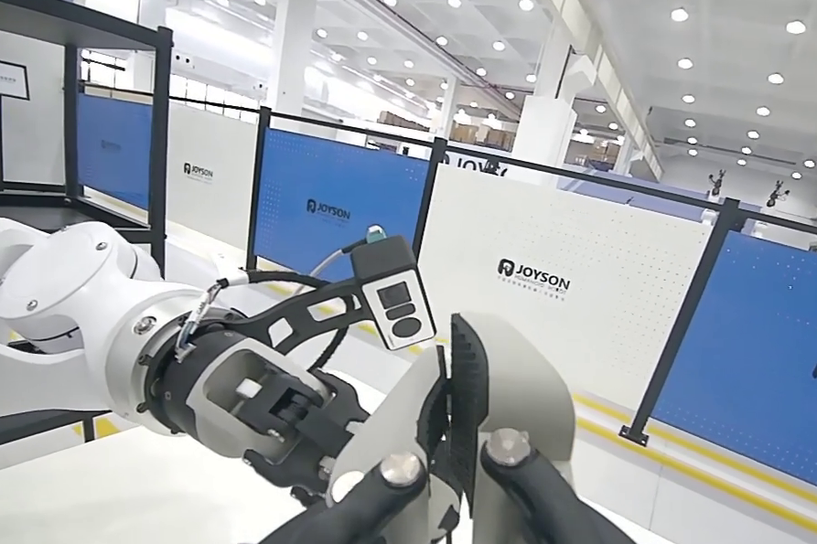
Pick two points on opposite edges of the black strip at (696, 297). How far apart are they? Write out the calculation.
Physical size ≈ 107.5 cm
Endpoints: (632, 441), (739, 203)
Size in the image = sqrt((739 - 632)^2 + (441 - 203)^2) = 261 px
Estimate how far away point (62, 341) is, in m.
0.238
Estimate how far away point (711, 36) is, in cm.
448.1
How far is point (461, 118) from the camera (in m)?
6.379
